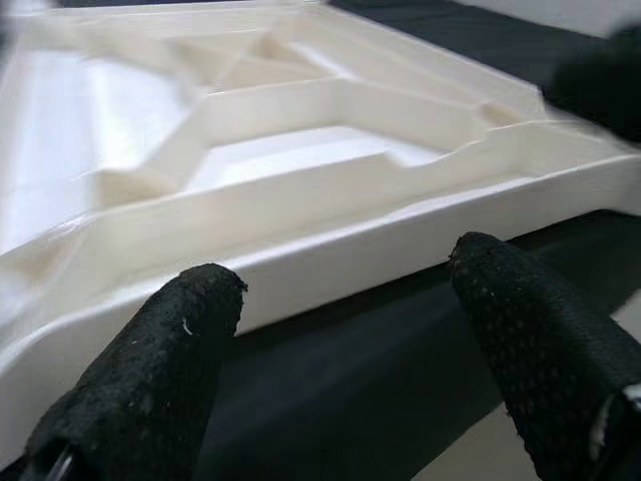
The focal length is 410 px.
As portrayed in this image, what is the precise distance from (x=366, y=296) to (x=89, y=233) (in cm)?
10.1

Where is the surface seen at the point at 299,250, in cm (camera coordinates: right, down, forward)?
(-0.7, 0.4, 12.9)

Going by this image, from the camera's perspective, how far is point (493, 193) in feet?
0.52

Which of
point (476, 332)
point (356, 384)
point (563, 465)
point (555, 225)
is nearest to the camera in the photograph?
point (563, 465)

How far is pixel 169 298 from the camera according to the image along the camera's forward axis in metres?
0.08

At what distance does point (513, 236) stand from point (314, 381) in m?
0.11

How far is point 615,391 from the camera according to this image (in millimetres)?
54

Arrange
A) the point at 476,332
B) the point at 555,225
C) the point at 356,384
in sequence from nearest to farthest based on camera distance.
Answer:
the point at 476,332 → the point at 356,384 → the point at 555,225

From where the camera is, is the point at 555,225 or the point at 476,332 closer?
the point at 476,332

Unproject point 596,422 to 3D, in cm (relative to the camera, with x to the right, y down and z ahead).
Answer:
(3.8, 2.6, 5.6)

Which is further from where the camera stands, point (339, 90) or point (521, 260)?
point (339, 90)

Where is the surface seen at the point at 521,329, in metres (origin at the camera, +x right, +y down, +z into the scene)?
(0.035, 0.016, 0.072)

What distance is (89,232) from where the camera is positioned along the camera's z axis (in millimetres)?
129

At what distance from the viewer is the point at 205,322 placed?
78 millimetres

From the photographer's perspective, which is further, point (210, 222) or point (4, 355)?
point (210, 222)

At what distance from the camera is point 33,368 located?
0.321 ft

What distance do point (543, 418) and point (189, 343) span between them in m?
0.06

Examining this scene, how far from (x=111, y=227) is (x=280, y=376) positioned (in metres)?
0.07

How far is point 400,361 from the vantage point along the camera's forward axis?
152mm

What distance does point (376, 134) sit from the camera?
257 mm

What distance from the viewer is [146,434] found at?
0.06 metres

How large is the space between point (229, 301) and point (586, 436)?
0.07m
